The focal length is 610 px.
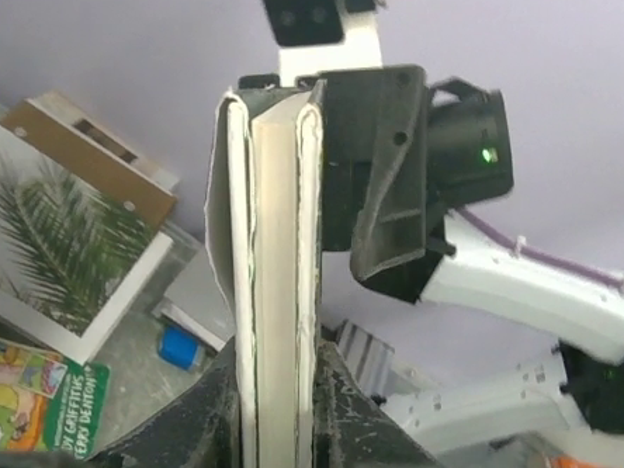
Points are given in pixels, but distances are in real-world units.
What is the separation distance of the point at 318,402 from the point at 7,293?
60.9cm

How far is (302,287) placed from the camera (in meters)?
0.10

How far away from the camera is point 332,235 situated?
13.77 inches

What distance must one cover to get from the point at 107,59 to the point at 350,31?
57.8 centimetres

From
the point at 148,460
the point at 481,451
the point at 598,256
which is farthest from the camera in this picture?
the point at 481,451

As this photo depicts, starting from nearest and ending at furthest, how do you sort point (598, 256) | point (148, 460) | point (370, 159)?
point (148, 460)
point (370, 159)
point (598, 256)

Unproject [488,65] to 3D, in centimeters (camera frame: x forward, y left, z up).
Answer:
(69.0, -19.8, 18.8)

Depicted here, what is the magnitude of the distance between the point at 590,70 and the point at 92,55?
623 mm

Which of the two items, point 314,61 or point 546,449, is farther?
point 546,449

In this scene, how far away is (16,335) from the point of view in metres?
0.63

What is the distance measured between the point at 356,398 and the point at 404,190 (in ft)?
0.74

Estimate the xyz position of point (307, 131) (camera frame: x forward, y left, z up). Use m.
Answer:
(0.093, 0.001, 0.015)

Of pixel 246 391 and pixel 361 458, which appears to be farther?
pixel 246 391

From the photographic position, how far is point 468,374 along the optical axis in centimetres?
93.8

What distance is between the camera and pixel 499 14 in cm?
66.0

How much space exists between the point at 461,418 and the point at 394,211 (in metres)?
0.34

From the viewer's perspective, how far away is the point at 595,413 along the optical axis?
510 millimetres

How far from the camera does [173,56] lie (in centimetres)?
79.7

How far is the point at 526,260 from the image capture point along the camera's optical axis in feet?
1.52

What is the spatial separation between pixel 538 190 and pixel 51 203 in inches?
22.45

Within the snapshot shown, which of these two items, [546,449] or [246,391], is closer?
[246,391]

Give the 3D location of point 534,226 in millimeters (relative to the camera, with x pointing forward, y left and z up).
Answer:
(772, -284, 8)

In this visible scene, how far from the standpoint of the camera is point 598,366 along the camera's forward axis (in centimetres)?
49.4
